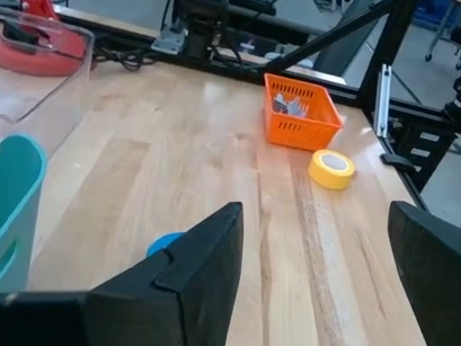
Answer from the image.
Prompt: How much further along its pointing direction must the tool tip go to reach the level of the yellow tape at x=331, y=168?
Response: 350 mm

Prompt: need to line the fingers up with the yellow tape at x=331, y=168, which way, left or right?
Response: right

Prompt: Compute the distance along the gripper's forward axis from the finger tips to the orange basket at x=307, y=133.
Response: 414 mm

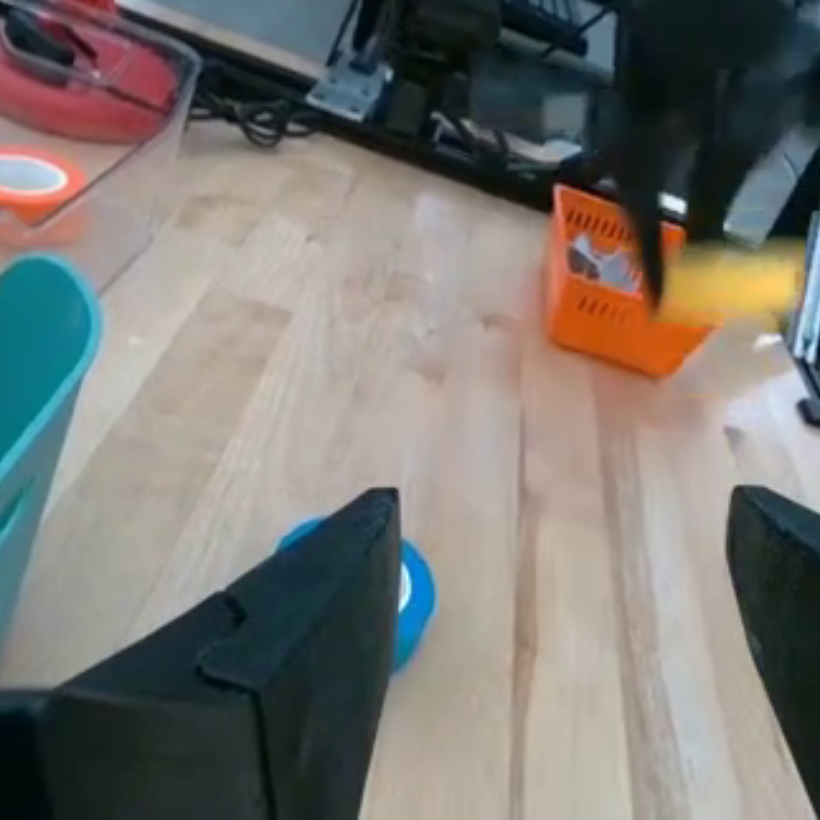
Prompt: How much further along its pointing direction must the tool tip go to reach the level of the orange basket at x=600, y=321?
Response: 408 mm

Prompt: need to line the fingers up with the orange basket, which way, left or right?
Response: right

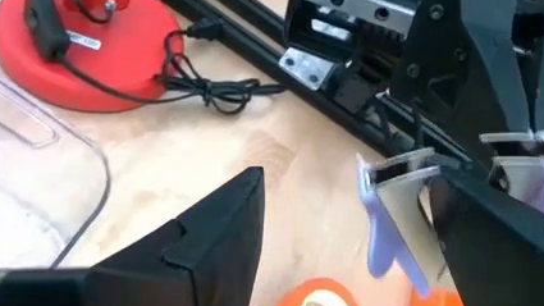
Prompt: How much further along its pointing direction must the tool tip go to reach the level of the tape roll at x=320, y=304?
Response: 130 mm

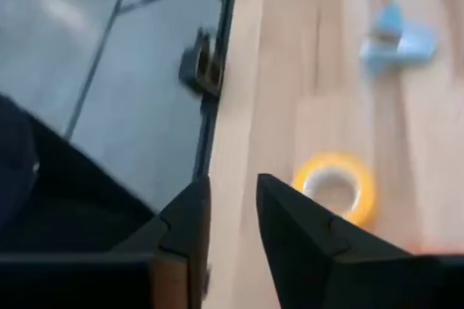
Prompt: How much further along its pointing direction must the tool tip go to reach the level of the yellow tape roll?
Response: 132 mm

